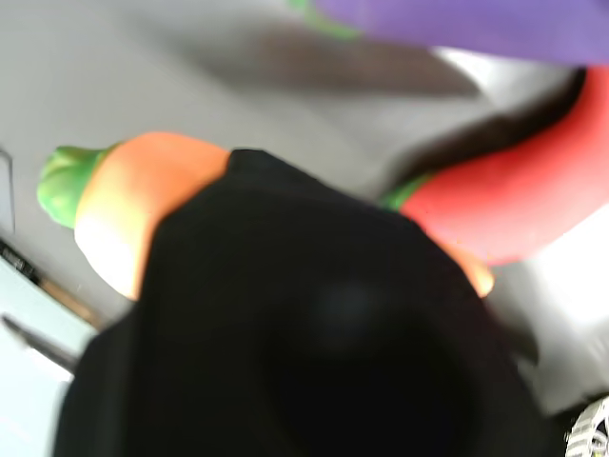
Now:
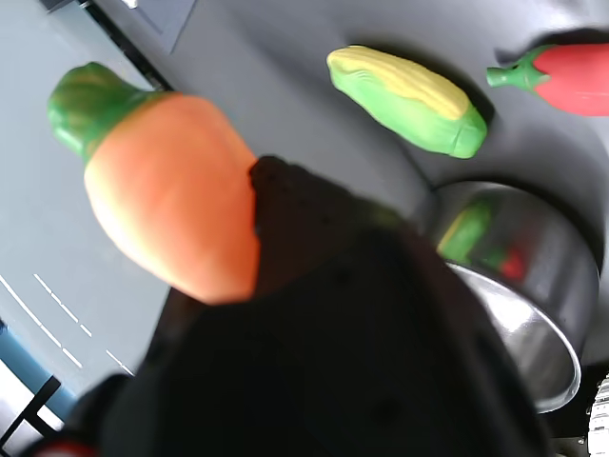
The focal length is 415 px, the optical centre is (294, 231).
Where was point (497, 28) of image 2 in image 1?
[333, 163]
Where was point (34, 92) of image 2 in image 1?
out of view
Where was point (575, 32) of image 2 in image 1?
[455, 137]
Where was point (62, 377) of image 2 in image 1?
out of view
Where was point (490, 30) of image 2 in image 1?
[324, 169]
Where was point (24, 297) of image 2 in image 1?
out of view
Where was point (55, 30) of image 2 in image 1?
out of view
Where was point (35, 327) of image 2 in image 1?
out of view
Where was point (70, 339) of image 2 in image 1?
out of view
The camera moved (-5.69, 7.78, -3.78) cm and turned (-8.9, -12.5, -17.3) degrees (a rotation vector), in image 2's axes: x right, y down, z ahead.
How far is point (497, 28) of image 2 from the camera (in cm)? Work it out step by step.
In image 1: (333, 163)
Lens distortion: too large to triangulate
Depth by eye ≈ 18.8 cm
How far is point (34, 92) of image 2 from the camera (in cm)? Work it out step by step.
In image 1: out of view, so can't triangulate
Depth by eye ≈ 38.3 cm
